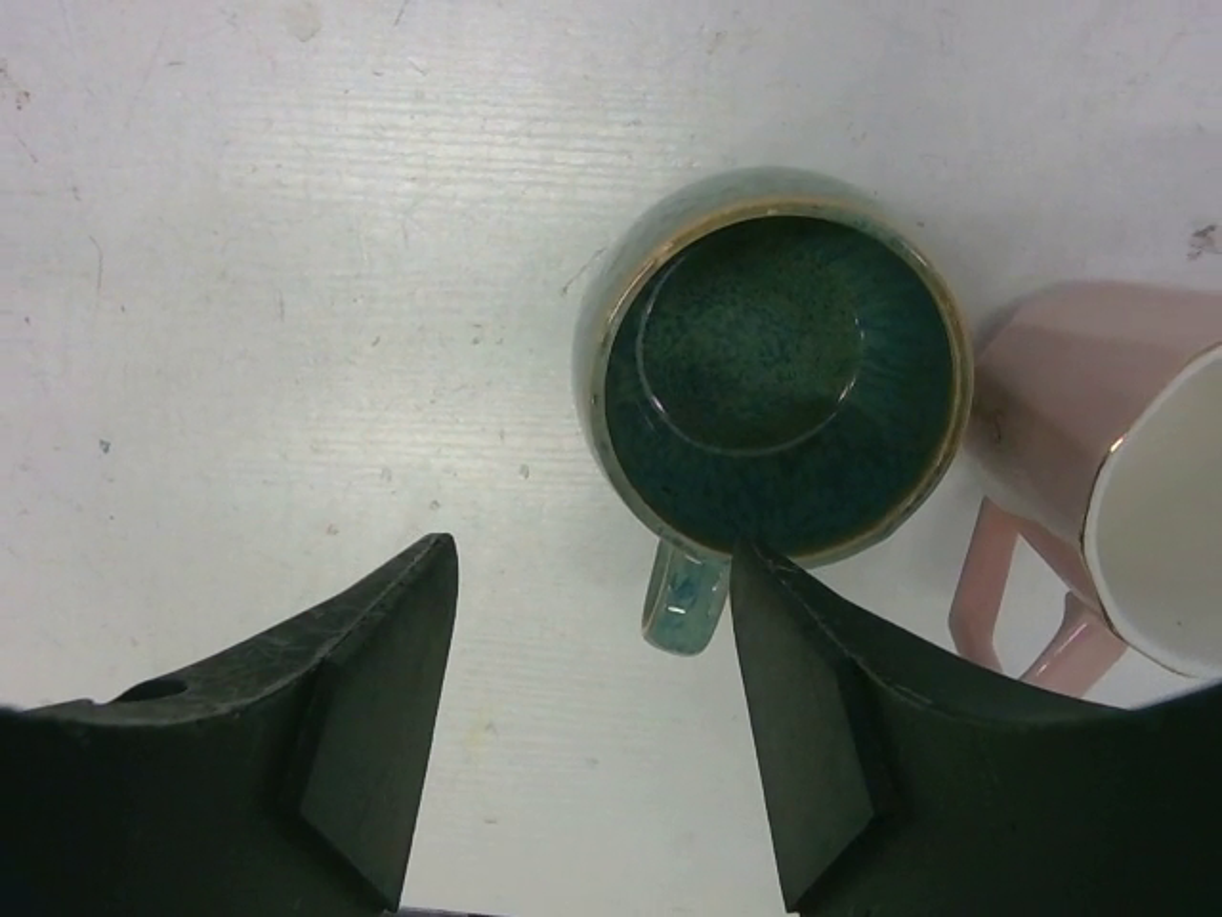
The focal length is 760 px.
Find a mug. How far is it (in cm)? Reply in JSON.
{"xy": [774, 354], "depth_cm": 24.8}
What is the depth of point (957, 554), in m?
0.28
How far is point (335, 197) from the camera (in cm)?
25.0
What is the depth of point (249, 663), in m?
0.08
